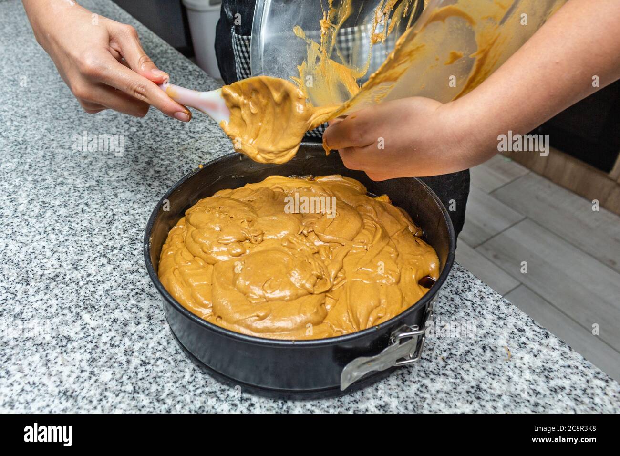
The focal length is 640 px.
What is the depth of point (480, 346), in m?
0.550
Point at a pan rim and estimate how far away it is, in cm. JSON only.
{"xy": [277, 340], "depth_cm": 45.4}
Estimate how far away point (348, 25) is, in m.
0.650
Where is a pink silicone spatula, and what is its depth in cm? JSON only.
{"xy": [200, 100], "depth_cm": 57.9}
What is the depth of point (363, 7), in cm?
64.3
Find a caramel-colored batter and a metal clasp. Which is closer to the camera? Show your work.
Caramel-colored batter: pixel (295, 259), depth ≈ 57.5 cm
Metal clasp: pixel (391, 354), depth ≈ 48.5 cm
Comparison: 48.5 < 57.5
Closer to the camera: metal clasp
